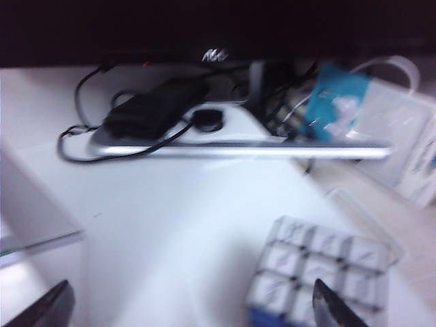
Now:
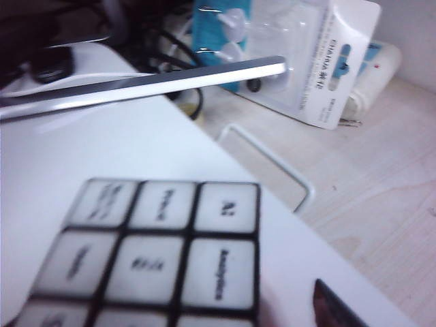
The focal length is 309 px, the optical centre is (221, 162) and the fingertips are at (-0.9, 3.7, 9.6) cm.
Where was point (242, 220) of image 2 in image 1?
[377, 262]
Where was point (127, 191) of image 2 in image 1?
[305, 229]
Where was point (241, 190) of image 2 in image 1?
[377, 245]
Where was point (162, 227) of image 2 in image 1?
[329, 254]
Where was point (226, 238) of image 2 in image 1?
[367, 270]
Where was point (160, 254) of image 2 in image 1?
[330, 268]
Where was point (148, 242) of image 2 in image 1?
[322, 260]
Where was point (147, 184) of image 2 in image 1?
[318, 228]
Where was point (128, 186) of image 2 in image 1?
[305, 226]
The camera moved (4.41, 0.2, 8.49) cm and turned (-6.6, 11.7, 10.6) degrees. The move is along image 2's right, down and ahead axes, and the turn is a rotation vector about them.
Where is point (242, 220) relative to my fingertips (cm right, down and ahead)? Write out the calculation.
Same point in image 1: (377, 262)
Lens distortion: small
Without the rotation = (377, 262) rotated by (6.6, -11.7, -10.6) degrees = (313, 196)
Disparity in x = 313 - 242 = 71 px
Pixels from centre = 313 - 221 = 92 px
Depth = (focal length * move right - pixels from centre * move ahead) / disparity = (309 * 4.41 - 92 * 8.49) / 71 = (1362.69 - 781.08) / 71 = 581.61 / 71 = 8.2 cm
Right of the camera = (x - centre x) * depth / focal length = (242 - 221) * 8.2 / 309 = 0.6 cm
Down from the camera = (y - centre y) * depth / focal length = (220 - 162) * 8.2 / 309 = 1.5 cm
Offset = (right, down, depth) - fingertips = (0.6, 1.5, 8.2) - (-0.9, 3.7, 9.6) = (1.5, -2.2, -1.4) cm
Between the fingers? no
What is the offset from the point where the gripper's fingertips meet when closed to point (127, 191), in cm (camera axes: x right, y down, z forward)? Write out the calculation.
Same point in image 1: (305, 229)
Lens distortion: small
Without the rotation = (305, 229) rotated by (6.6, -11.7, -10.6) degrees = (246, 181)
Disparity in x = 246 - 127 = 119 px
Pixels from centre = 246 - 221 = 25 px
Depth = (focal length * move right - pixels from centre * move ahead) / disparity = (309 * 4.41 - 25 * 8.49) / 119 = (1362.69 - 212.25) / 119 = 1150.44 / 119 = 9.7 cm
Right of the camera = (x - centre x) * depth / focal length = (127 - 221) * 9.7 / 309 = -3.0 cm
Down from the camera = (y - centre y) * depth / focal length = (191 - 162) * 9.7 / 309 = 0.9 cm
Offset = (right, down, depth) - fingertips = (-3.0, 0.9, 9.7) - (-0.9, 3.7, 9.6) = (-2.1, -2.8, 0.1) cm
Between the fingers? no
